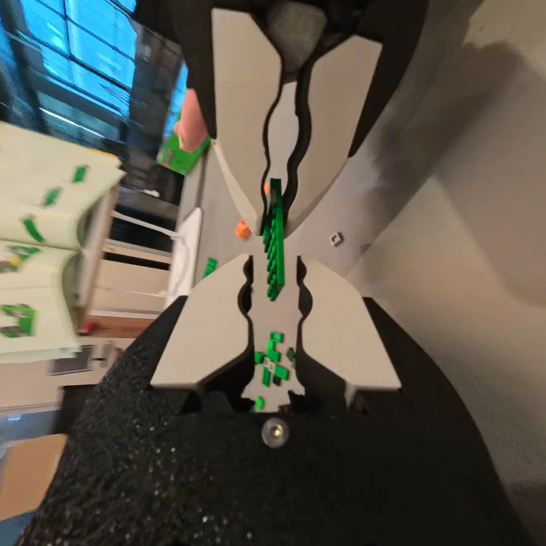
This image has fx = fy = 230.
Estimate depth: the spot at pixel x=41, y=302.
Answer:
13 in.
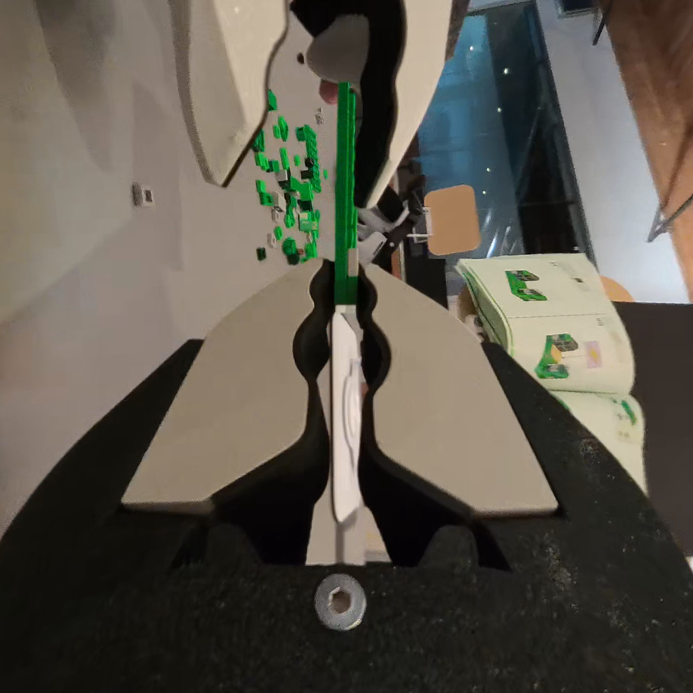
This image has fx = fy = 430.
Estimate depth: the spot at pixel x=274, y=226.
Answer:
12 in.
